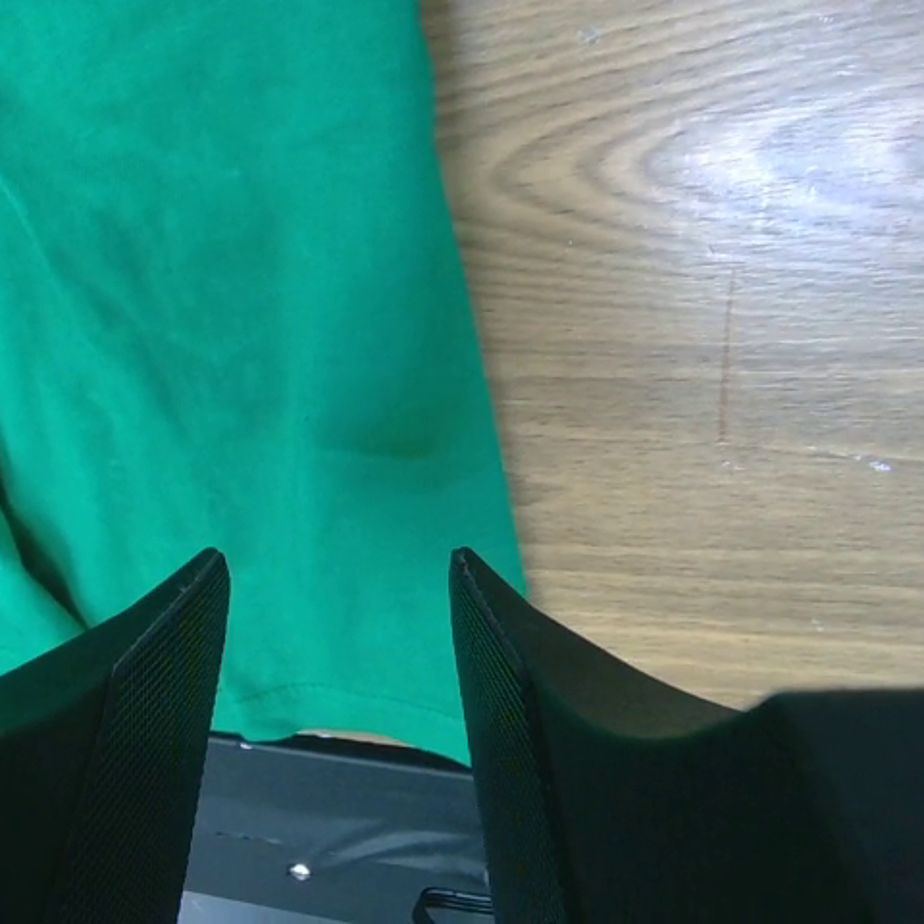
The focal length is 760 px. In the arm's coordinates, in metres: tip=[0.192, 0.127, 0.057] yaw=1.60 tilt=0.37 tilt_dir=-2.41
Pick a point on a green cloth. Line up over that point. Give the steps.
Green cloth: pixel (104, 293)
Going straight down, the gripper lands at: (384, 445)
Error right in the image ≈ -0.068 m
Error up in the image ≈ 0.034 m
Image right, in the arm's axes = (cos(yaw), sin(yaw)) = (cos(1.60), sin(1.60)) = (-0.029, 1.000)
Image up, in the arm's axes = (-sin(yaw), cos(yaw)) = (-1.000, -0.029)
Move = error right · image right + error up · image up = -0.068 · (-0.029, 1.000) + 0.034 · (-1.000, -0.029) = (-0.032, -0.069) m
Target = tip + move = (0.192, 0.127) + (-0.032, -0.069) = (0.160, 0.058) m
Distance to move = √((-0.032)² + (-0.069)²) = 0.076 m
Lined up to begin with (within 0.02 m)? 0.076 ≥ 0.02, so no
